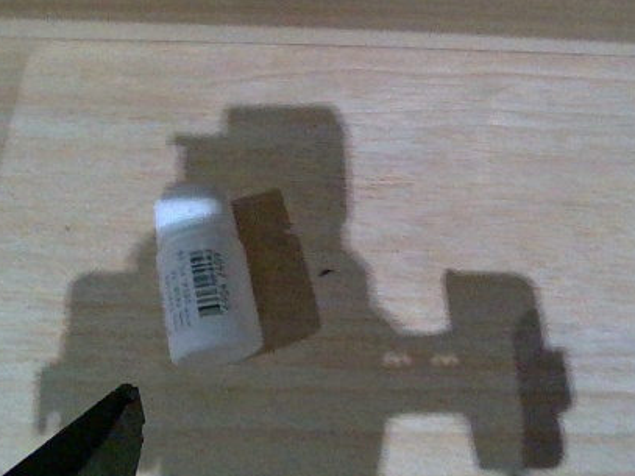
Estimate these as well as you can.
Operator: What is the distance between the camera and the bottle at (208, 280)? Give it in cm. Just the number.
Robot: 19.8
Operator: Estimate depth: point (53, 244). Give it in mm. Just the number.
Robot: 237
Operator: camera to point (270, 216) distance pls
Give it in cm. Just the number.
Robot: 23.5
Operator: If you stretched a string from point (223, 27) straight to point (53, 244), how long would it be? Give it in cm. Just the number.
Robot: 11.0
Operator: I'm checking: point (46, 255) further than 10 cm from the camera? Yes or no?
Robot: Yes
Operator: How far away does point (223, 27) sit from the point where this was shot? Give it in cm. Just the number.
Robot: 25.9
